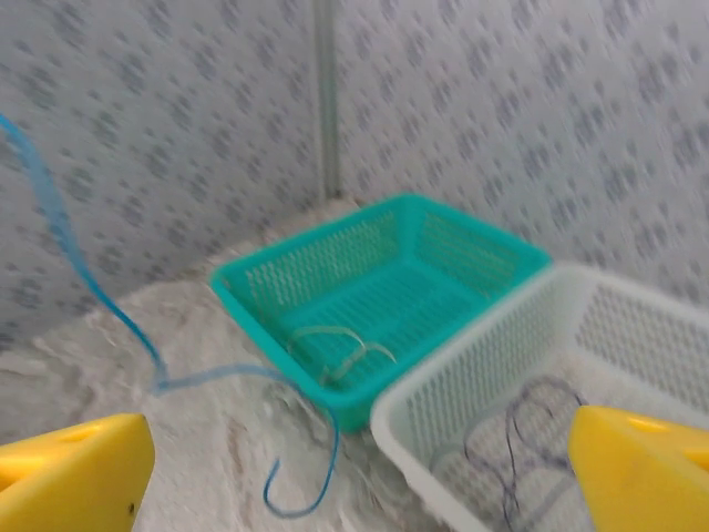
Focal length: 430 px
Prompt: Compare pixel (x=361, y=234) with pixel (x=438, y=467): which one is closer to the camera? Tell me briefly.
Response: pixel (x=438, y=467)

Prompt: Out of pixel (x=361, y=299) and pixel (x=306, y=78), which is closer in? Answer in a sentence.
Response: That's pixel (x=361, y=299).

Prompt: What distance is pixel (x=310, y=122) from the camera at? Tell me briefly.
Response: Depth: 86.7 cm.

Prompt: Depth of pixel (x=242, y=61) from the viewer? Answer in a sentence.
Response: The camera is 71.3 cm from pixel (x=242, y=61).

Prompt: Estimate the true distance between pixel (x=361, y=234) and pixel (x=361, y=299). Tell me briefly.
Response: approx 9.6 cm

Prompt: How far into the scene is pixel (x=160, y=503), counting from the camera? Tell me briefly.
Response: 39.5 cm, roughly.

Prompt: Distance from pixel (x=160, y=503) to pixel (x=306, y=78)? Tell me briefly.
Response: About 72.1 cm.

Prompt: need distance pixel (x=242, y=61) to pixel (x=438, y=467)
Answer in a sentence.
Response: I'd say 66.7 cm.

